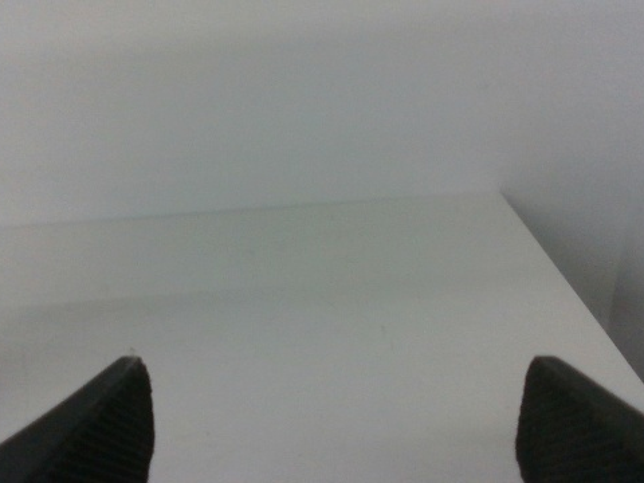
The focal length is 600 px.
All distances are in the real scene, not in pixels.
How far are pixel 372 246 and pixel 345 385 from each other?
0.646 feet

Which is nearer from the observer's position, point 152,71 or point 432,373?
point 432,373

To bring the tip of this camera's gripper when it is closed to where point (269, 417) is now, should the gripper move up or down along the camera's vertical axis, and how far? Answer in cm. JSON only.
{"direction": "down", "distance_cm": 7.7}

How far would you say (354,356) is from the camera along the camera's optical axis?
425 millimetres

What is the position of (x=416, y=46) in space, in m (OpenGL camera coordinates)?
(0.090, 0.186, -0.584)

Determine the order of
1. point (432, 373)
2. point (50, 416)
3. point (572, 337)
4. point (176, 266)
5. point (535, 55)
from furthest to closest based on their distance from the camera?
point (535, 55) → point (176, 266) → point (572, 337) → point (432, 373) → point (50, 416)

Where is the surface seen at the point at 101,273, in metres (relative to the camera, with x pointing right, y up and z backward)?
(-0.204, -0.029, -0.554)

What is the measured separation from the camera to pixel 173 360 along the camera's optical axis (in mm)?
431

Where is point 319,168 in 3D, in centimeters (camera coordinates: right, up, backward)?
(-0.2, 7.7, -63.9)

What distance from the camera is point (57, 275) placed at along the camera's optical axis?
556 mm

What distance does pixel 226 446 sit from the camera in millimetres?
356

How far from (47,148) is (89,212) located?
79 mm

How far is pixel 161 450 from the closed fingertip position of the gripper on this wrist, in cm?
27.0

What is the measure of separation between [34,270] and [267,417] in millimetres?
318

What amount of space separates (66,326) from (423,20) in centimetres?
41.7

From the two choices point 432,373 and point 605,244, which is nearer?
point 432,373

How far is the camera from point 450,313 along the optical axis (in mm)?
466

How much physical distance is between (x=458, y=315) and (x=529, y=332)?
0.051m

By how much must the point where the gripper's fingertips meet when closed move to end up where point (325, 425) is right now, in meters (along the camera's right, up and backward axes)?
(0.000, -0.079, -0.247)

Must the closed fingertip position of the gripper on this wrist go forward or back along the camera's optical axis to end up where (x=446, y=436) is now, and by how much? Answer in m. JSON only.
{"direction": "forward", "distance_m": 0.235}

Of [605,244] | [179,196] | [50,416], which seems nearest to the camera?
[50,416]

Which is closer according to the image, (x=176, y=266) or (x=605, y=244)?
(x=176, y=266)

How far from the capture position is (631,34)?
1.937 ft

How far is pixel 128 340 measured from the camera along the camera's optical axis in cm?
45.7

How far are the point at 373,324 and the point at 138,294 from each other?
205 mm

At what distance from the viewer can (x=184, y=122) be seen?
1.994ft

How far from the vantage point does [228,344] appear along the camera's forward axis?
17.58 inches
